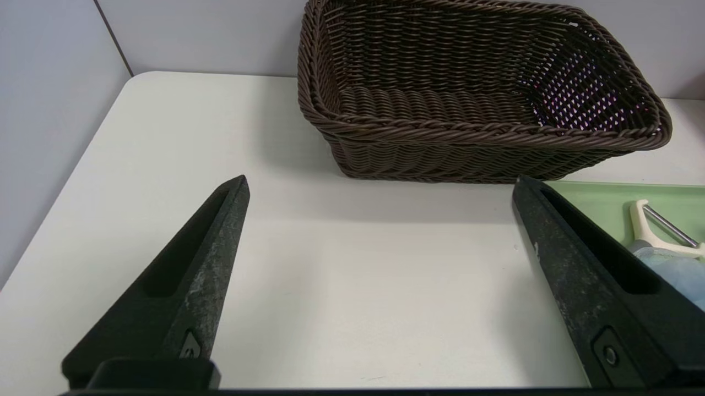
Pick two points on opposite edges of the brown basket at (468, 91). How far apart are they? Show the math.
Physical span ≈ 29.2 cm
Edges: (298, 91), (652, 91)
Span in pixels = 652 − 298 = 354 px
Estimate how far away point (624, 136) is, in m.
0.27
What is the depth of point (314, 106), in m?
0.26
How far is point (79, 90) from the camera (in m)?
0.34
